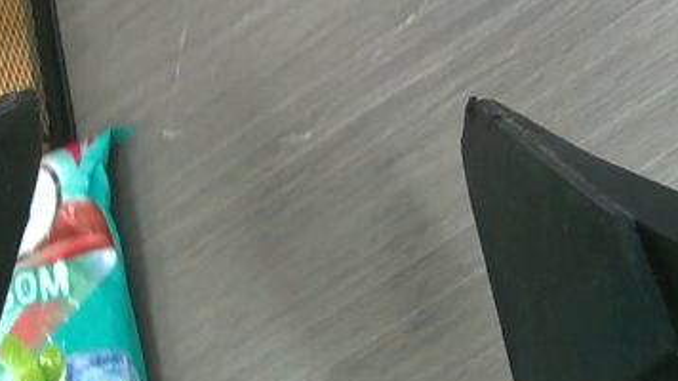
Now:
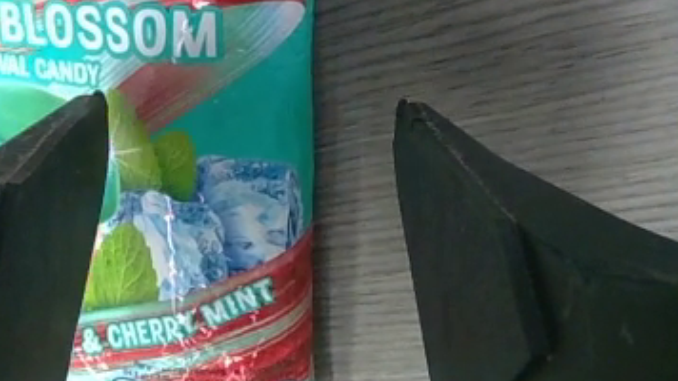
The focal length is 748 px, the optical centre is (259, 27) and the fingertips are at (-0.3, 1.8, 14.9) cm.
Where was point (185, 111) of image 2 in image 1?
[54, 332]
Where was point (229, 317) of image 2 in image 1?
out of view
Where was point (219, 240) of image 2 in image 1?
out of view
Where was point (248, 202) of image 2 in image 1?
[102, 380]
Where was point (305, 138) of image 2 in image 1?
[133, 333]
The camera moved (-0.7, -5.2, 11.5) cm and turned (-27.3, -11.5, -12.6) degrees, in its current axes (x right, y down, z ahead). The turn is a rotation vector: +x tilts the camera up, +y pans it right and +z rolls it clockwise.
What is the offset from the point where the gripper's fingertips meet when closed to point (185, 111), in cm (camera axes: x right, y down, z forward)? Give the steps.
Match in image 1: (54, 332)
Lens distortion: small
Corrected for the turn = (54, 332) rotated by (27.3, 11.5, 12.6) degrees = (200, -73)
Shift in y = -73 − 111 = -184 px
Pixels from centre = -73 − 27 = -100 px
Depth = (focal length × move down − pixels from centre × move ahead) ÷ shift = (748 × (-5.2) − (-100) × 11.5) ÷ (-184) = (-3889.6 − (-1150)) ÷ (-184) = -2739.6 ÷ (-184) = 14.9 cm
Right of the camera = (x − centre x) × depth ÷ focal length = (185 − 259) × 14.9 ÷ 748 = -1.5 cm
Down from the camera = (y − centre y) × depth ÷ focal length = (111 − 27) × 14.9 ÷ 748 = 1.7 cm
Offset = (right, down, depth) − fingertips = (-1.5, 1.7, 14.9) − (-0.3, 1.8, 14.9) = (-1.2, -0.1, 0.0) cm
Would closing now pinch that exact spot? yes
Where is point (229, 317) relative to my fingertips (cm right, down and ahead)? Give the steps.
Match in image 1: out of view, so can't triangulate
Depth by eye ≈ 15.3 cm
Right of the camera = (x − centre x) × depth ÷ focal length = (229 − 259) × 15.3 ÷ 748 = -0.6 cm
Down from the camera = (y − centre y) × depth ÷ focal length = (317 − 27) × 15.3 ÷ 748 = 5.9 cm
Offset = (right, down, depth) − fingertips = (-0.6, 5.9, 15.3) − (-0.3, 1.8, 14.9) = (-0.3, 4.1, 0.4) cm
Would closing now pinch that exact spot? no
